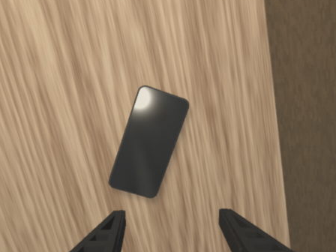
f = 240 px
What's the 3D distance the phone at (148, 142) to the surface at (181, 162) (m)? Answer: 0.056m.
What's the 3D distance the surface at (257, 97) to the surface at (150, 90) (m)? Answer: 0.142m.
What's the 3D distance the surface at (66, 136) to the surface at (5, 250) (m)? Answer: 0.184m.
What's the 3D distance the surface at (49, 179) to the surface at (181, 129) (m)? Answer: 0.186m.
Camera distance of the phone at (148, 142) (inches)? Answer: 11.8in.
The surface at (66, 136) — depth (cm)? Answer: 29.3cm.
